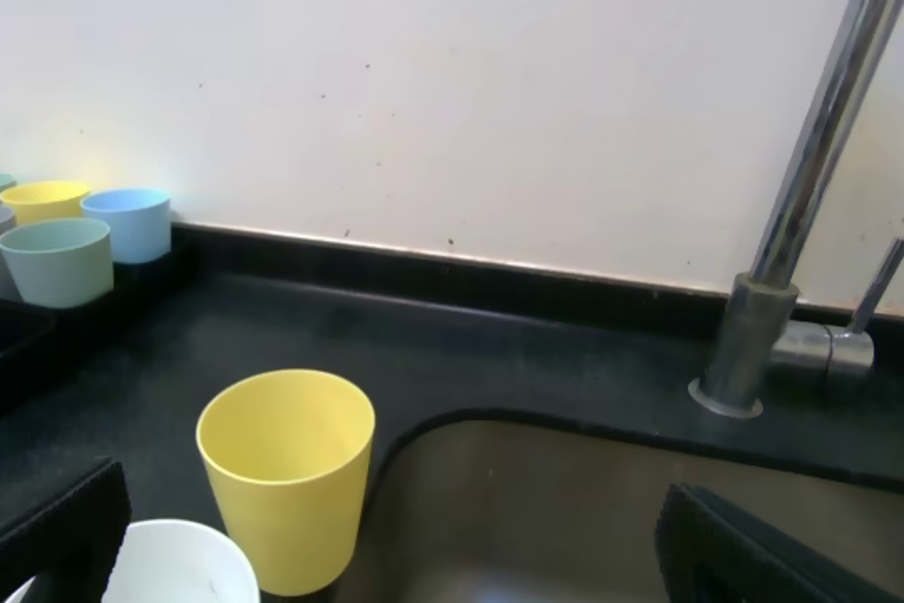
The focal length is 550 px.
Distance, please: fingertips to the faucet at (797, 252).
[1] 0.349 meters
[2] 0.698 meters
1

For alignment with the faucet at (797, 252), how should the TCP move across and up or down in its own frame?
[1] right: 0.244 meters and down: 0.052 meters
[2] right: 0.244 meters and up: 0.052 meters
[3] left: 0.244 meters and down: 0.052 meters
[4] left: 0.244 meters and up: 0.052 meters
1

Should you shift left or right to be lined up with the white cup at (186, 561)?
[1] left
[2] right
1

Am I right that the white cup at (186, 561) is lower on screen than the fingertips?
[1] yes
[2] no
1

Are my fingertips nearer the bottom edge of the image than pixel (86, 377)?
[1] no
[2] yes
2

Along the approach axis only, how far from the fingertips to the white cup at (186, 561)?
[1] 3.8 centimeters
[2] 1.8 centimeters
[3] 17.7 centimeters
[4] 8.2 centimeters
4

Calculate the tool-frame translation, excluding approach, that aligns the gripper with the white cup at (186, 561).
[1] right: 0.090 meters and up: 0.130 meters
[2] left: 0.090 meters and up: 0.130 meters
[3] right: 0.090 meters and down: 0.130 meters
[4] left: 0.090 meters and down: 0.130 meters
4

